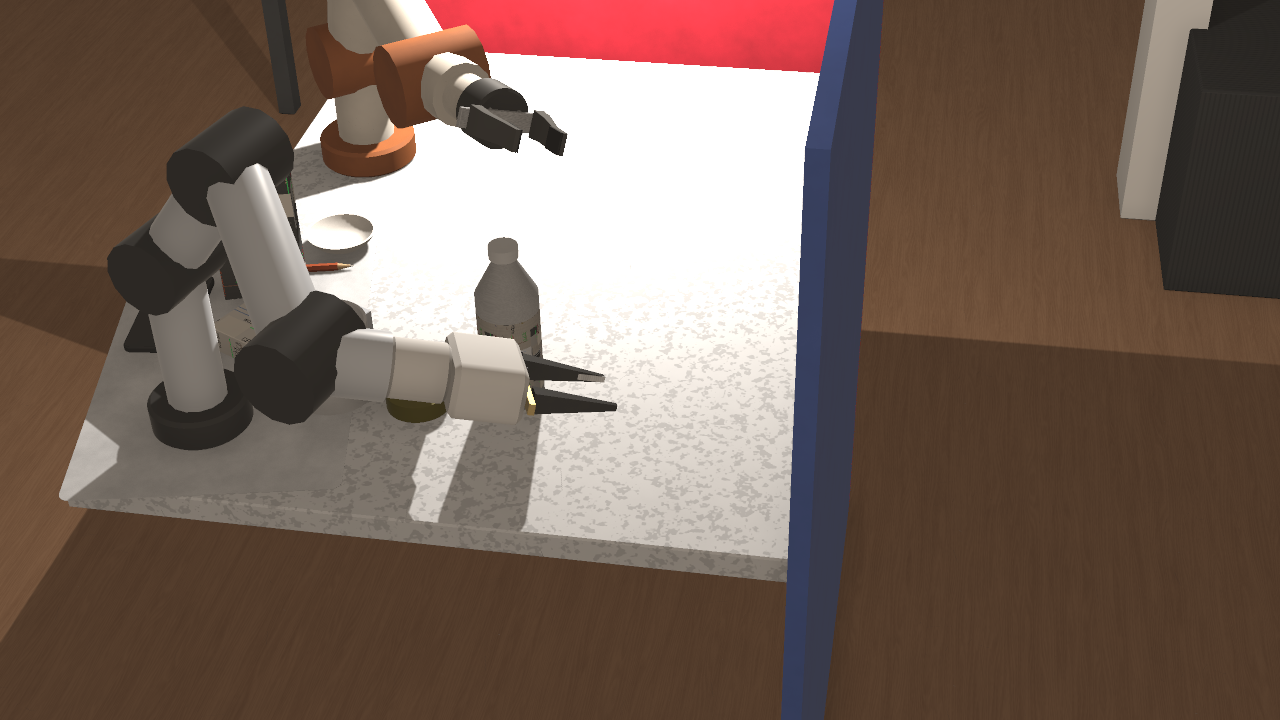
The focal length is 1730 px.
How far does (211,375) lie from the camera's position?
1724 millimetres

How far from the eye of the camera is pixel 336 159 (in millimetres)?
2170

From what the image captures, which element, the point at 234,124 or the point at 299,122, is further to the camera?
the point at 299,122

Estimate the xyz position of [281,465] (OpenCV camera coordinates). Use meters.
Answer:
(-0.357, 0.105, 1.720)

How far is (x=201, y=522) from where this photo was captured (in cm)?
283.9

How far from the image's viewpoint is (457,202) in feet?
6.972

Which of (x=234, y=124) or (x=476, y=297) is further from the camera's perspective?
(x=476, y=297)

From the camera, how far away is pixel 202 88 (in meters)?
4.095

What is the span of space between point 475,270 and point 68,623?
1077mm

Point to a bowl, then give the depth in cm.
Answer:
[341,232], 206.5 cm

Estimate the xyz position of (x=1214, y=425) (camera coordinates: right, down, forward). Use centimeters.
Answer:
(99.4, 11.3, 299.3)

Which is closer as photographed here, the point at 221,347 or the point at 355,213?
the point at 221,347

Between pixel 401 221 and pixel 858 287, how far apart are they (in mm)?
630

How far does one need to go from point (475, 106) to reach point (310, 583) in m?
1.227

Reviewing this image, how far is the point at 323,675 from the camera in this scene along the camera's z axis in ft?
8.391

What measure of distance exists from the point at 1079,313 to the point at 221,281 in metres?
1.836

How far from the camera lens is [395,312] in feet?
6.347

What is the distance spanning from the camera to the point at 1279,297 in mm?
3293
